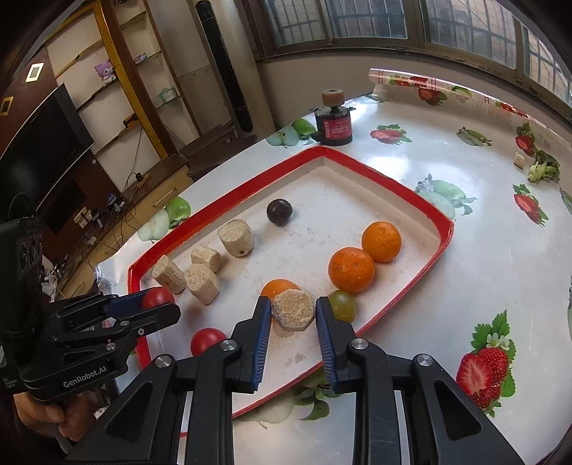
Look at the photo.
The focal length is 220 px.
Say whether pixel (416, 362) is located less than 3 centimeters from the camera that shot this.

nope

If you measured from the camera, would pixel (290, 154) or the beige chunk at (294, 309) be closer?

the beige chunk at (294, 309)

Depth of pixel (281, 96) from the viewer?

166.1 centimeters

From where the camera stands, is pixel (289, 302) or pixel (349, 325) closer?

pixel (349, 325)

